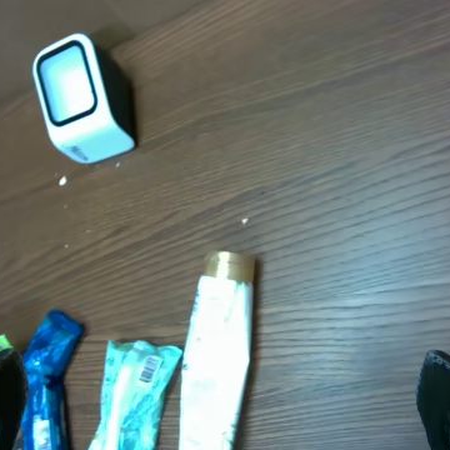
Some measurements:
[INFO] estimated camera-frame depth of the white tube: 36.1 cm.
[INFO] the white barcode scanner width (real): 10.4 cm.
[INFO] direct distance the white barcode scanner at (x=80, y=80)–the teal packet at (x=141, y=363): 31.2 cm.
